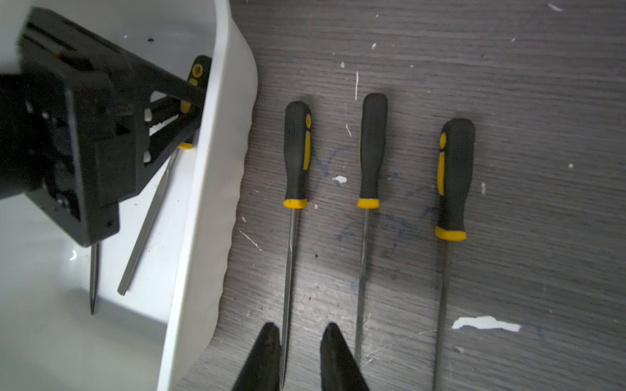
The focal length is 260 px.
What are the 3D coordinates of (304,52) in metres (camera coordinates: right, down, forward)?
(-0.006, -0.086, 0.166)

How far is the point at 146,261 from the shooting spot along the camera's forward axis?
0.192 meters

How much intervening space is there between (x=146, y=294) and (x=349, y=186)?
0.549 ft

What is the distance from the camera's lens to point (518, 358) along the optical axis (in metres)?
0.146

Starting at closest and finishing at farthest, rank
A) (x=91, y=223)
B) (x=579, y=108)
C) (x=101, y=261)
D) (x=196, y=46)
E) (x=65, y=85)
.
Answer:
(x=65, y=85) → (x=91, y=223) → (x=579, y=108) → (x=196, y=46) → (x=101, y=261)

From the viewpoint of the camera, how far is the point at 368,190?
0.484 feet

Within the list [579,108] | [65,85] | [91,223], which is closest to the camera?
[65,85]

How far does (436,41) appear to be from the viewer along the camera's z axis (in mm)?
149

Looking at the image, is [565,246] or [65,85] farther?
[565,246]

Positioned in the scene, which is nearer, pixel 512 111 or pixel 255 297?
pixel 512 111

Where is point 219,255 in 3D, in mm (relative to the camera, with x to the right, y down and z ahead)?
(-59, 35, 163)

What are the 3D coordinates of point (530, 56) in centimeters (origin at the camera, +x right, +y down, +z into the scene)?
(11.5, -6.9, 14.0)

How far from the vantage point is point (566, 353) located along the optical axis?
0.465ft

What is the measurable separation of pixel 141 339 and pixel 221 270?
0.086 m

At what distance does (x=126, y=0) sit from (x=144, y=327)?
20.7 centimetres

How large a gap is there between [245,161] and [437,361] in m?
0.162

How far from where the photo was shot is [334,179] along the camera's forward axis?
0.164 m

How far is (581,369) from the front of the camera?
0.140 metres

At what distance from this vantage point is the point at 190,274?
4.64 inches

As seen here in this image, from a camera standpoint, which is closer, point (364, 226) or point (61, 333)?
point (364, 226)

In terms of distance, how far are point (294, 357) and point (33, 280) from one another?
7.77 inches

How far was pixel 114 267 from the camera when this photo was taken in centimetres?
19.9

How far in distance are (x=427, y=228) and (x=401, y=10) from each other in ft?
0.396
